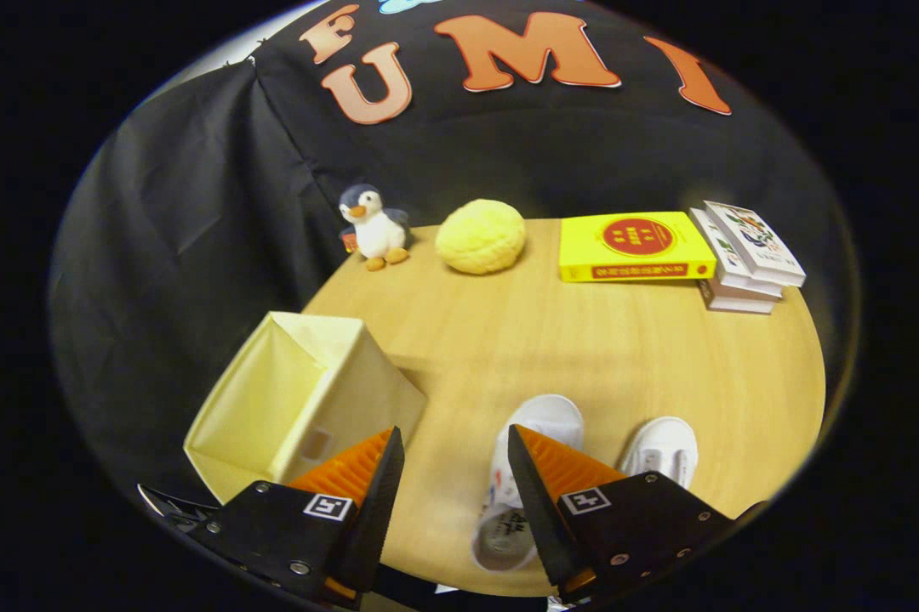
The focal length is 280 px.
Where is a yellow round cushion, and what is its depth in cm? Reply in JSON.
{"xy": [482, 236], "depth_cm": 42.3}
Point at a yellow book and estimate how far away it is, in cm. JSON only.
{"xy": [632, 247], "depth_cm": 35.9}
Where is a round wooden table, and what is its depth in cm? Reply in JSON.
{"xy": [578, 339], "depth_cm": 34.5}
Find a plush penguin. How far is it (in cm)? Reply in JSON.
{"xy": [374, 225], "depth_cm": 55.8}
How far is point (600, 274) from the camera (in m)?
0.382
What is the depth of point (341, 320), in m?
0.261
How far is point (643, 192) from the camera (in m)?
0.462
